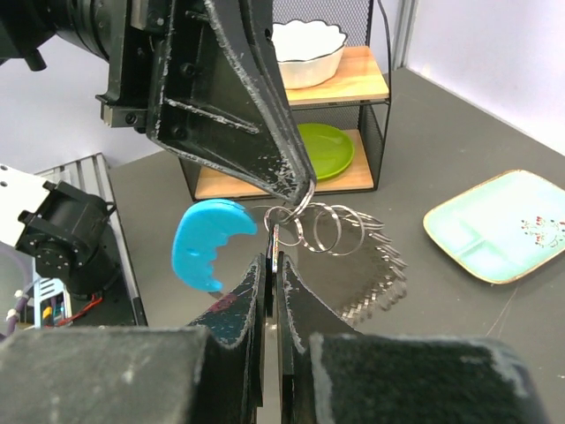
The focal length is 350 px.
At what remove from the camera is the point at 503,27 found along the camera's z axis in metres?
0.620

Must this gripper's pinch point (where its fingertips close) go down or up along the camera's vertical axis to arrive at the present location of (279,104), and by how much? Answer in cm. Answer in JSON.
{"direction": "up", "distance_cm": 7.0}

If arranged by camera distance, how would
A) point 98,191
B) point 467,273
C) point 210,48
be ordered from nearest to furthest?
point 210,48
point 467,273
point 98,191

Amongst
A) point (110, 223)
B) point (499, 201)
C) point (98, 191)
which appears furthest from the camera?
point (98, 191)

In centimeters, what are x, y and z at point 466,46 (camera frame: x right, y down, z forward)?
(37.7, -34.4, 69.9)

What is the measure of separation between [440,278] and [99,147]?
0.645 m

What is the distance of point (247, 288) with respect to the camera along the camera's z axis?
10.5cm

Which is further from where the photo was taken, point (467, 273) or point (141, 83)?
point (467, 273)

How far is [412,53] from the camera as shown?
2.735 ft

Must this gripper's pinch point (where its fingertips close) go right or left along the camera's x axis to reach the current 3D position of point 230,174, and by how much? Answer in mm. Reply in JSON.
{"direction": "left", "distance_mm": 21}

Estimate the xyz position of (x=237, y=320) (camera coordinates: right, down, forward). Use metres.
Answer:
(-0.011, 0.025, 0.081)

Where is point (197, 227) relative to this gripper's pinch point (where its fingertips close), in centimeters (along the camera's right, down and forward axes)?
(-3.8, -1.4, 1.9)

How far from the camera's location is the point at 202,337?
3.4cm

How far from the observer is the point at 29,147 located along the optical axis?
61.3 cm

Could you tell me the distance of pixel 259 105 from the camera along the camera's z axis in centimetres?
14.9

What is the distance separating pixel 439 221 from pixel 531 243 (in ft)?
0.392

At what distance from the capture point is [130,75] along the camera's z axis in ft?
0.531

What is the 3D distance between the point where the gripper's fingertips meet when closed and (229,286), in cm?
32.4

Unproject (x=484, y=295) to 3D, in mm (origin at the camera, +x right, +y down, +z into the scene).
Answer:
(250, 100, 424)

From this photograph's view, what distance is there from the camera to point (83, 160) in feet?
2.190

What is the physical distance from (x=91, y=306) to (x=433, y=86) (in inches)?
30.75

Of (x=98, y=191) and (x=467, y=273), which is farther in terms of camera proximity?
(x=98, y=191)

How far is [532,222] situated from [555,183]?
120mm

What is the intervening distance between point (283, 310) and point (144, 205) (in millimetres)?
535

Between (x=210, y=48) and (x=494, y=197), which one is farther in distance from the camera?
(x=494, y=197)

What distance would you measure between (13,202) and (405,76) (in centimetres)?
78.8

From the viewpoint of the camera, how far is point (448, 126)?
66.0 centimetres
